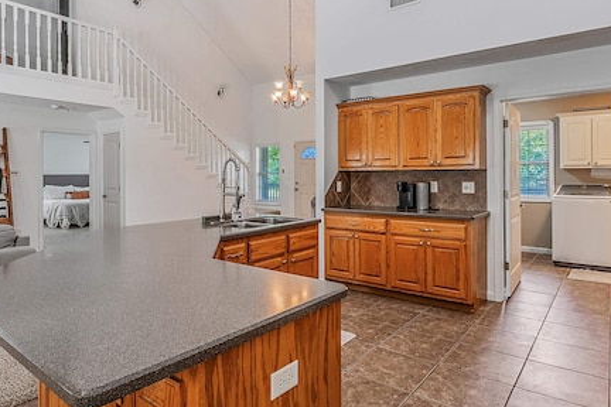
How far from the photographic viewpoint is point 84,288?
1478 millimetres

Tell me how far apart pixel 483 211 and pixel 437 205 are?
0.49 metres

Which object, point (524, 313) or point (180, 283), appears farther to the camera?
point (524, 313)

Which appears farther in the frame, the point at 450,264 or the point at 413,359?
the point at 450,264

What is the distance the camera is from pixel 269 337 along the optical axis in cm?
123

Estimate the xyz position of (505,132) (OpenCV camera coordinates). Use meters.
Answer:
(2.08, -0.76, 4.43)

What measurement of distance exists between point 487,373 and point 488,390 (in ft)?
0.79

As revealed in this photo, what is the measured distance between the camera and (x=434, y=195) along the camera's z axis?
484cm

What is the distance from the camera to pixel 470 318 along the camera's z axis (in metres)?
4.02

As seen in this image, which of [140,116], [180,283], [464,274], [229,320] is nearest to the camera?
[229,320]

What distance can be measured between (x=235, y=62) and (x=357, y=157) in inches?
199

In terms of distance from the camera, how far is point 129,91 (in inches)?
250

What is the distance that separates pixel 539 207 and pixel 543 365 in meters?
4.51

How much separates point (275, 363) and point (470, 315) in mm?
3333

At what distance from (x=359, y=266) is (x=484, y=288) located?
130 centimetres

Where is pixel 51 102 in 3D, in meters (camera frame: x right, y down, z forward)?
(-3.59, -1.43, 5.62)

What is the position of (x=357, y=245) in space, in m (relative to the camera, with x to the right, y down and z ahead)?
(0.56, 0.45, 4.68)

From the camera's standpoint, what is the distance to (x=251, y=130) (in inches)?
369

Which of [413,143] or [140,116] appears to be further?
[140,116]

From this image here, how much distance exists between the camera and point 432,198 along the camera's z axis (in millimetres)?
4857

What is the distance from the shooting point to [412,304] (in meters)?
4.43

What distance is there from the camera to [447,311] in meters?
4.22

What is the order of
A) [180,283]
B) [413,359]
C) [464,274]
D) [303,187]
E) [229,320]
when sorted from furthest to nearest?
1. [303,187]
2. [464,274]
3. [413,359]
4. [180,283]
5. [229,320]
